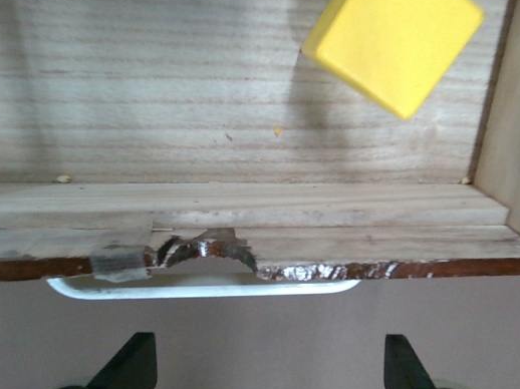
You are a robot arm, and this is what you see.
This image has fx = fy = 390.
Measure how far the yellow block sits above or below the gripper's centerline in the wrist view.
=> 13.2 centimeters up
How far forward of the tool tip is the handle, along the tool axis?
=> around 4.9 centimeters
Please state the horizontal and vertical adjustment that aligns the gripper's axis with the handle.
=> 3.7 centimeters to the left / 1.8 centimeters up
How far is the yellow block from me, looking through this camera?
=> around 14.9 centimeters
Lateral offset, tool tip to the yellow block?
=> 5.0 centimeters to the right
